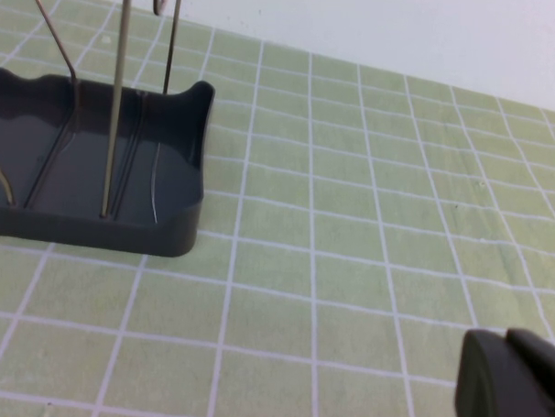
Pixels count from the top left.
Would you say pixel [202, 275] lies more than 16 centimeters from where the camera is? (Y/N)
Y
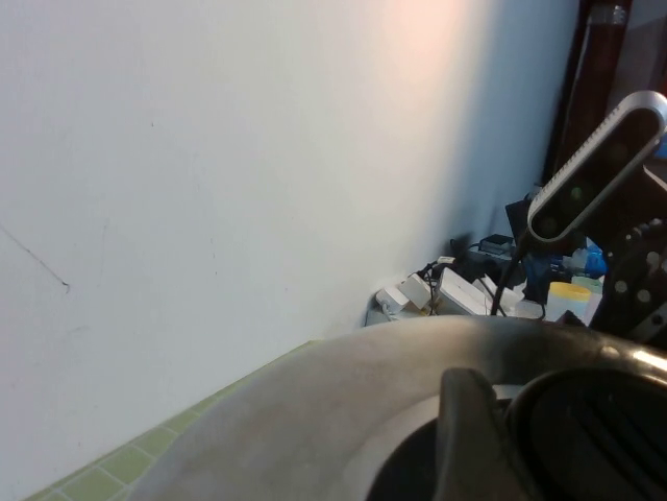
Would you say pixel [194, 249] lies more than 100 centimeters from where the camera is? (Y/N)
N
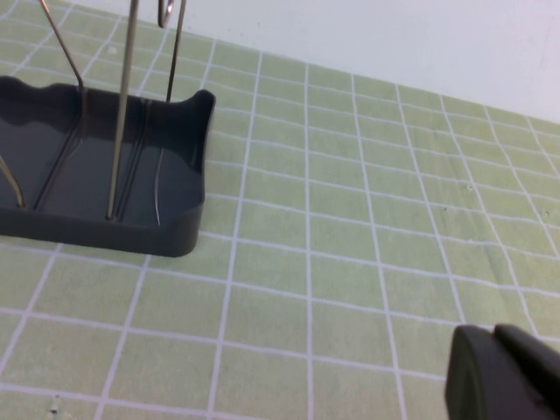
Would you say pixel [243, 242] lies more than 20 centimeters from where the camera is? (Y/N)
Y
